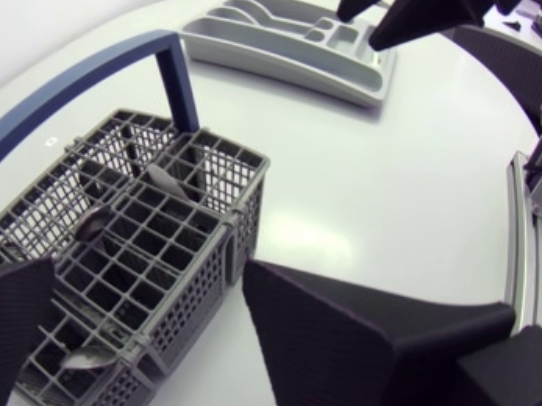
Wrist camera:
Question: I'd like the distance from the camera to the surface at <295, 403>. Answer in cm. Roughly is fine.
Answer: 7

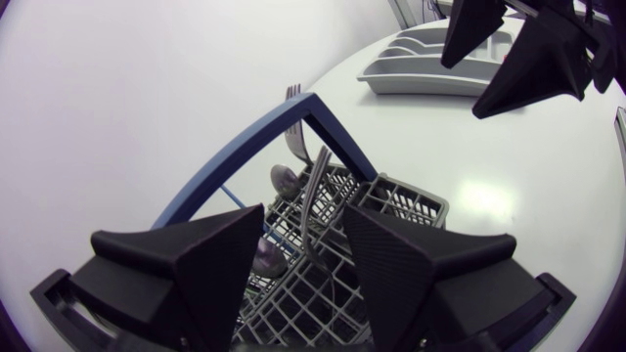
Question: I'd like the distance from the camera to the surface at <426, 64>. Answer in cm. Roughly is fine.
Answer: 39

